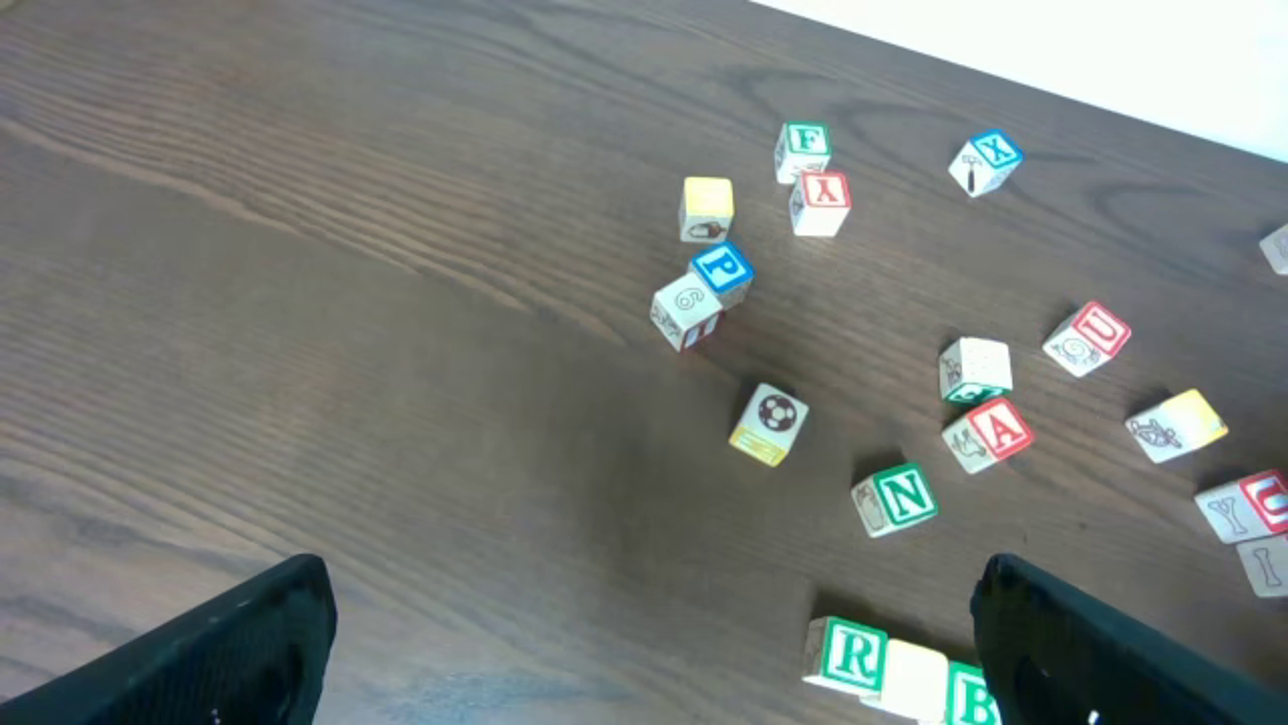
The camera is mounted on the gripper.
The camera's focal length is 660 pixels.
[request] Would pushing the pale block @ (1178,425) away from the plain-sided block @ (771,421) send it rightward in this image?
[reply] Yes.
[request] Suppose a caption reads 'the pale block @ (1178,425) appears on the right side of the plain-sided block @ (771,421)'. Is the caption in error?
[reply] No.
